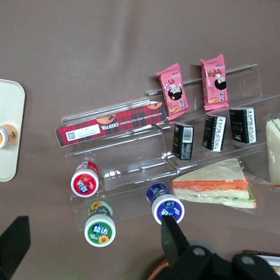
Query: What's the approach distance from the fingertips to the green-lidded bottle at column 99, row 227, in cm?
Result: 22 cm or so.
